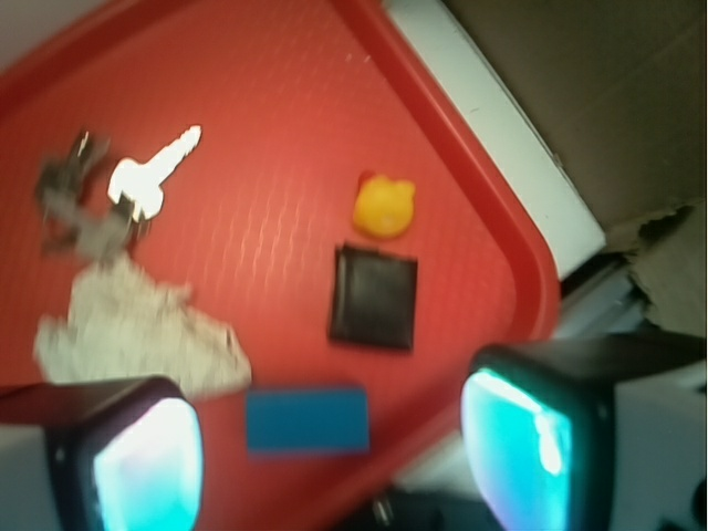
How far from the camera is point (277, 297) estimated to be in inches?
7.92

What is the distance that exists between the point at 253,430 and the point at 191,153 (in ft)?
0.51

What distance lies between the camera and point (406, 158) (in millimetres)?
217

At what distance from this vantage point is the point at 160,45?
0.21m

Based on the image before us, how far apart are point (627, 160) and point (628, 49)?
0.191ft

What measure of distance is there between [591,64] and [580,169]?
0.06 meters

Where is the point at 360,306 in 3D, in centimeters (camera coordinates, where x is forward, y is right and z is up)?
(18.5, 1.2, -1.8)

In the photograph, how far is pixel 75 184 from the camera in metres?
0.20

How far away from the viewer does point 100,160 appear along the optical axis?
0.20 meters

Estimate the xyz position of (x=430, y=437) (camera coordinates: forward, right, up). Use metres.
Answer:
(0.183, 0.048, -0.085)

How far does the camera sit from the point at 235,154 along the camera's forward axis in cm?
20.9

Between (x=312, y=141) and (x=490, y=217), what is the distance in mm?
113

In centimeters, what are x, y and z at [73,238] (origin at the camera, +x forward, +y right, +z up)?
(19.5, -14.6, 1.8)

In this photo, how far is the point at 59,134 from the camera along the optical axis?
0.20 meters

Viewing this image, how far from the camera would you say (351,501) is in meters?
0.18

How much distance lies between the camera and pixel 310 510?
180 mm

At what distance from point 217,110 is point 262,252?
0.09 m

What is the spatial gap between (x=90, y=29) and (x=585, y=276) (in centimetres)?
33.9
